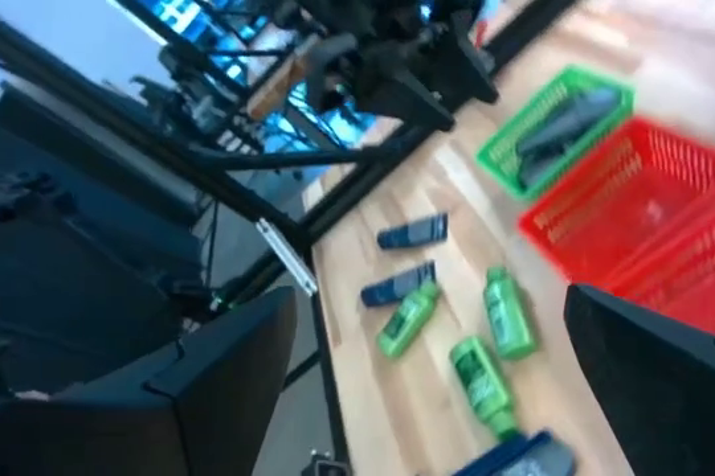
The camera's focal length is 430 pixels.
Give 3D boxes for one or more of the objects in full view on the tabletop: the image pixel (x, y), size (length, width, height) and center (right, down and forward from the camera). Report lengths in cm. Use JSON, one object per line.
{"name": "green bottle", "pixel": [514, 339], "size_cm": [9.5, 3.7, 2.7], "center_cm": [15.0, 7.4, 42.0]}
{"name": "green bottle", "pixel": [412, 314], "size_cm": [9.6, 2.9, 2.6], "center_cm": [6.4, 9.7, 50.6]}

